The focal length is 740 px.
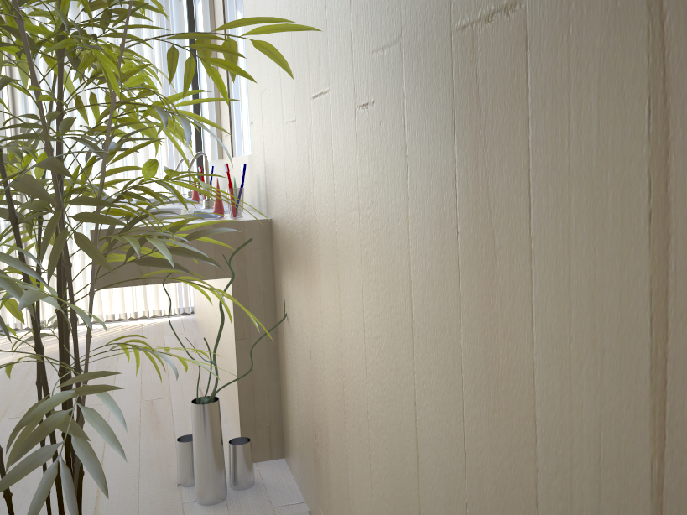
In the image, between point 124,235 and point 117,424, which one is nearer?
point 124,235

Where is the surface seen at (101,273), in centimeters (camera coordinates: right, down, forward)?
(-71, 5, 222)

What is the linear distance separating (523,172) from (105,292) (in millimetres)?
4258

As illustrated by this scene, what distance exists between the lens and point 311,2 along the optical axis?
1.58 m

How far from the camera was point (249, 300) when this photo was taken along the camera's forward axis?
7.67 feet

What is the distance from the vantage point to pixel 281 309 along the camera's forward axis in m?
2.27

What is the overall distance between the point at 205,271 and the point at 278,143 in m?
0.47

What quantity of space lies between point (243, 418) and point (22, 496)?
26.4 inches

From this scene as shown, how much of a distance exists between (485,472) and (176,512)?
4.68 ft

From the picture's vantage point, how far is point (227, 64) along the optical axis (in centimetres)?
110

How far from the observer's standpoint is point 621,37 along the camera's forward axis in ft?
1.87

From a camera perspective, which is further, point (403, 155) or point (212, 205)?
point (212, 205)

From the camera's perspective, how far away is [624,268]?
59 cm

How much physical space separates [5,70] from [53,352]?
5.57ft

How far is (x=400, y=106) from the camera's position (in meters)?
1.08

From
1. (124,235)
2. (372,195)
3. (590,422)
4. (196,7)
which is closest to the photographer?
(590,422)

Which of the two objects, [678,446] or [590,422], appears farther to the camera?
[590,422]

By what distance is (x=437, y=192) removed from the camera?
0.97 meters

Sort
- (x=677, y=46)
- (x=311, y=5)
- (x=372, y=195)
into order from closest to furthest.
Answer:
(x=677, y=46) → (x=372, y=195) → (x=311, y=5)

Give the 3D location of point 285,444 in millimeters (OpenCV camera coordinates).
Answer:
(-181, 588, 2379)

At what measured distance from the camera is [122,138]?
1.21 metres

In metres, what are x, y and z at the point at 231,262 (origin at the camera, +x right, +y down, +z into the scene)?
(-0.34, 0.01, 2.31)

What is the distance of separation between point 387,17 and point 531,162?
487 millimetres
